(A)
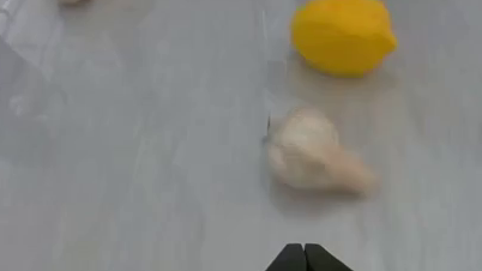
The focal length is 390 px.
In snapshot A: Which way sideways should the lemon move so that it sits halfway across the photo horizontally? left
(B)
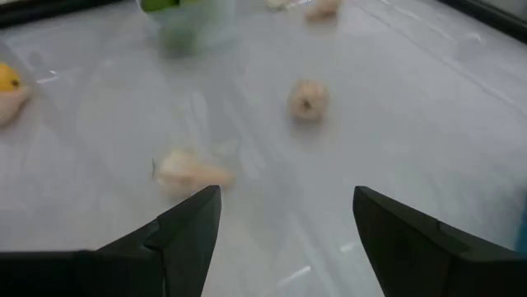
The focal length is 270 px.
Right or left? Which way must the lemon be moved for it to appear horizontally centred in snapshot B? right
